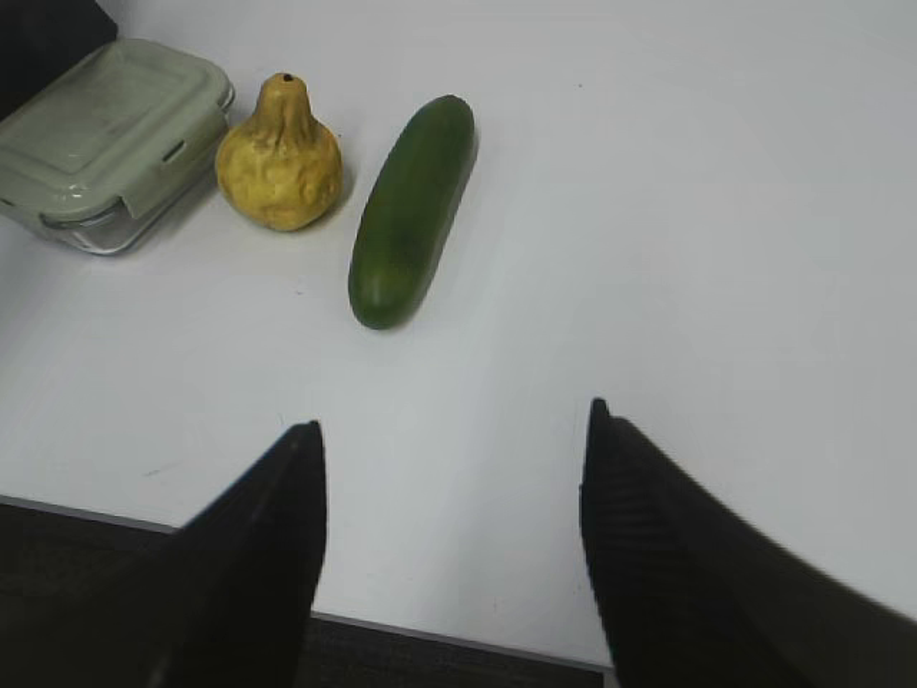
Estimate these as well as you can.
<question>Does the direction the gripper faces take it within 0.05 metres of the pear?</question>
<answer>No</answer>
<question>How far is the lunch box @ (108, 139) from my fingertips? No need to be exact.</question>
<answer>0.36 metres</answer>
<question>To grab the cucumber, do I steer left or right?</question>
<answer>Left</answer>
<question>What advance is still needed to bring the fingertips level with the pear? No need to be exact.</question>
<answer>0.30 metres</answer>
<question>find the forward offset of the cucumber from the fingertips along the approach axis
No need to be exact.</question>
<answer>0.29 metres</answer>
